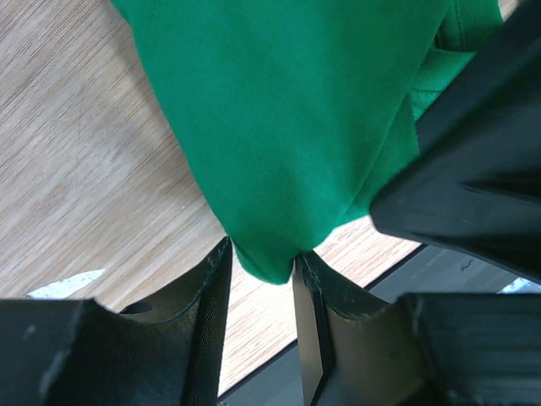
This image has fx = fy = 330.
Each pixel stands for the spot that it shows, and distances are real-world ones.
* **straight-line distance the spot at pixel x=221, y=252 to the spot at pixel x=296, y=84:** 65 millimetres
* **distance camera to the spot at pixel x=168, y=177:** 144 millimetres
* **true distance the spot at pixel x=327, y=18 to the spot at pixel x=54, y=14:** 86 millimetres
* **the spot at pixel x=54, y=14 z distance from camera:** 105 millimetres
